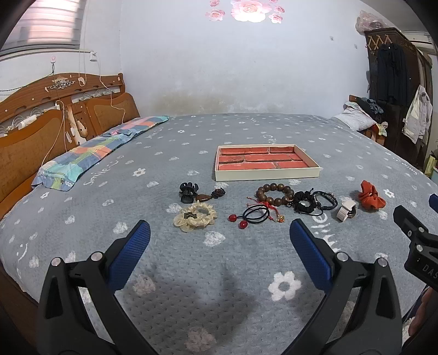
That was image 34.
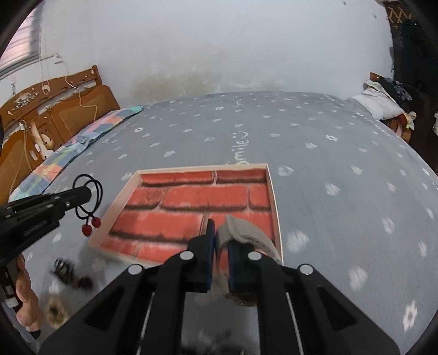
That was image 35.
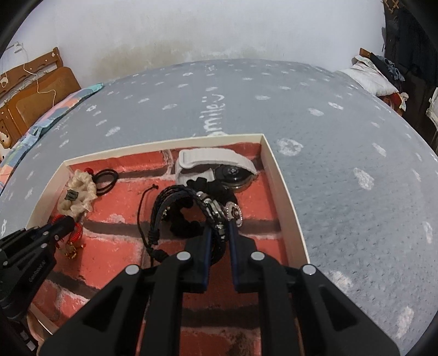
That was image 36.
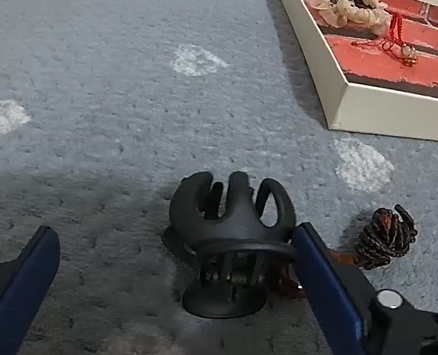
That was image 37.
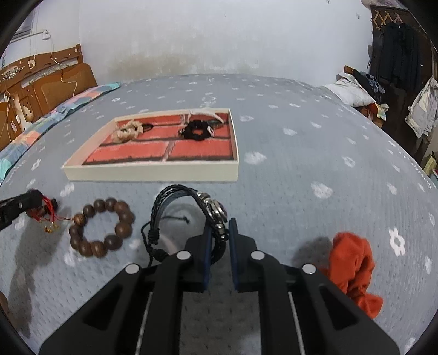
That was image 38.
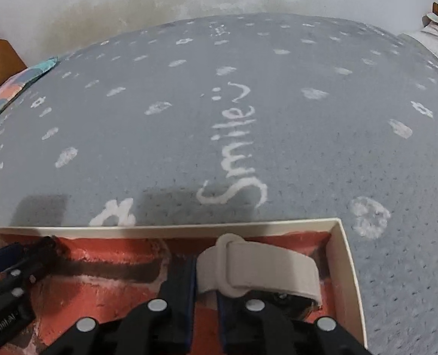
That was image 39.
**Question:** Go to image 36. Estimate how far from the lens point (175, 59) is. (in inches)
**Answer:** 38.4 in

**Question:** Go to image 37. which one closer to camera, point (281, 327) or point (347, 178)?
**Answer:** point (281, 327)

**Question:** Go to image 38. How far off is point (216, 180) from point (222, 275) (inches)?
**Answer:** 5.1 in

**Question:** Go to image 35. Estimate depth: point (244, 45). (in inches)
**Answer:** 39.6 in

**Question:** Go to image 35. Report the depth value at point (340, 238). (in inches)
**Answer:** 8.5 in

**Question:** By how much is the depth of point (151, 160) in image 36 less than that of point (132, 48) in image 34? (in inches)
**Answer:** 44.2 in

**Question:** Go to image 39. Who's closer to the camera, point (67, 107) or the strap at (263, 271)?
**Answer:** the strap at (263, 271)

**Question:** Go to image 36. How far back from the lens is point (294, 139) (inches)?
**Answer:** 9.2 in

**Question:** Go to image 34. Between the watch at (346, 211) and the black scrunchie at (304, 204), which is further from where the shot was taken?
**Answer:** the black scrunchie

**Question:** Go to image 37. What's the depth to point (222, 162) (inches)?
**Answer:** 6.7 in

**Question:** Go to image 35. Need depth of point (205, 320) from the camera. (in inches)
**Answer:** 6.1 in

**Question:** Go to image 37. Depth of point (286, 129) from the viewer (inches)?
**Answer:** 7.5 in

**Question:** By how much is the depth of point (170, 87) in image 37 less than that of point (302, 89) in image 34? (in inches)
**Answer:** 51.4 in

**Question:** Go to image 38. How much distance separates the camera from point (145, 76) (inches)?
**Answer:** 49.0 in

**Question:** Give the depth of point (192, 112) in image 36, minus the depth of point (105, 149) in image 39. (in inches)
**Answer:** 2.2 in

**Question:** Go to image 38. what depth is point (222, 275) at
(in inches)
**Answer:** 5.3 in

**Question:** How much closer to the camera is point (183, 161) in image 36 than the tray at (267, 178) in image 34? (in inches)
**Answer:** 12.9 in

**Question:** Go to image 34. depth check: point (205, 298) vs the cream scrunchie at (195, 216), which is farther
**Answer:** the cream scrunchie at (195, 216)

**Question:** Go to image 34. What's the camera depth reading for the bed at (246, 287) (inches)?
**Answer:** 7.9 in

